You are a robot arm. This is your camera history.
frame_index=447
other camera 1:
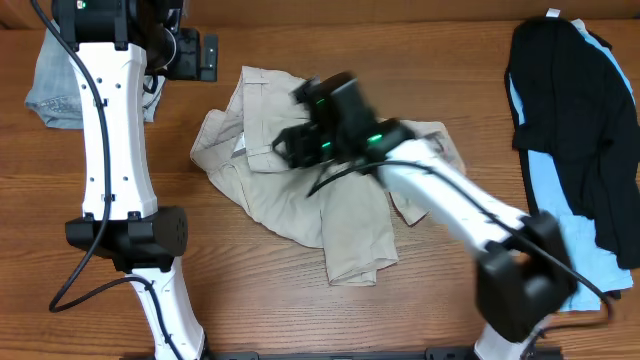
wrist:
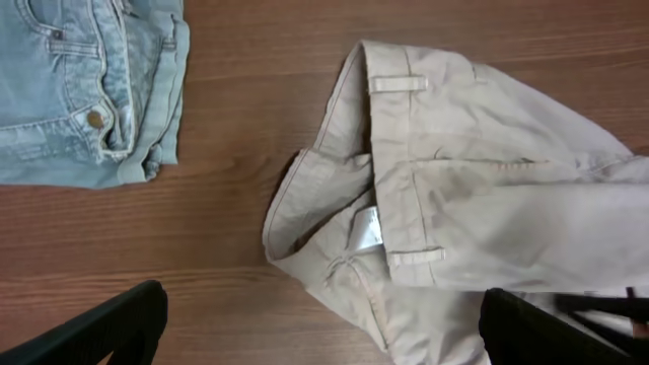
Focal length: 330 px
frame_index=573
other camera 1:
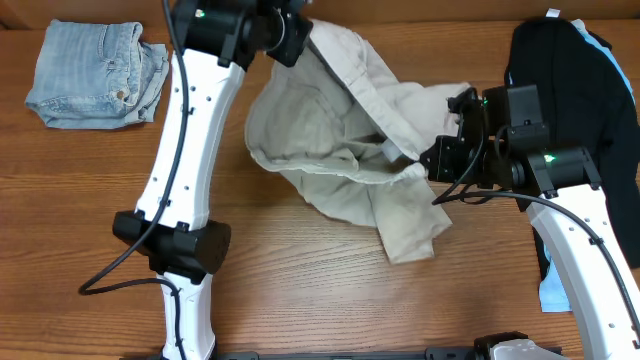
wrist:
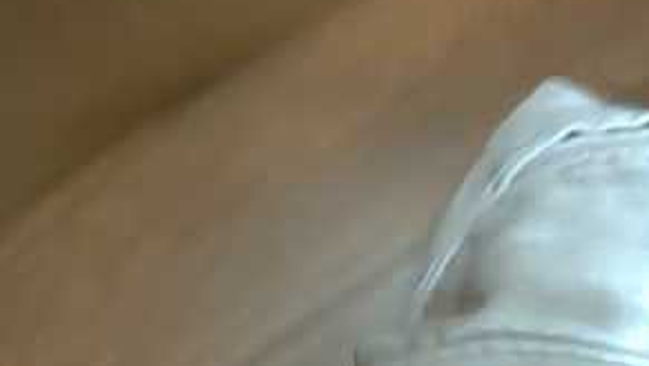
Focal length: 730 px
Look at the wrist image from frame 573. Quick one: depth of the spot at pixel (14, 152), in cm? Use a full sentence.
The spot at pixel (14, 152) is at a depth of 40.9 centimetres.
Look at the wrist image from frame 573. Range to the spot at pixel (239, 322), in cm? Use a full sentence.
The camera sees the spot at pixel (239, 322) at a depth of 41.6 centimetres.
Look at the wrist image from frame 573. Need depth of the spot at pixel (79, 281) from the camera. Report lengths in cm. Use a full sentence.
The spot at pixel (79, 281) lies at roughly 43.7 centimetres from the camera.
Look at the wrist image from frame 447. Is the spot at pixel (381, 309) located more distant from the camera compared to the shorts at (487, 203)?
yes
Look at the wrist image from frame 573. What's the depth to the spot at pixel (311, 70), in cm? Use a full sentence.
From the lens, the spot at pixel (311, 70) is about 47.4 centimetres away.
